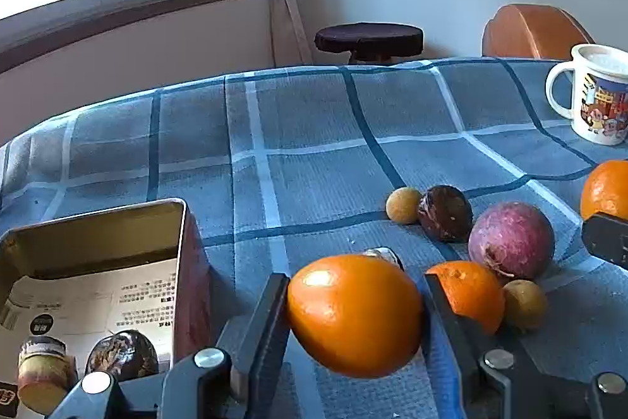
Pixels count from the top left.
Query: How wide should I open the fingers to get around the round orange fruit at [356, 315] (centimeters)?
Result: 3.7 centimeters.
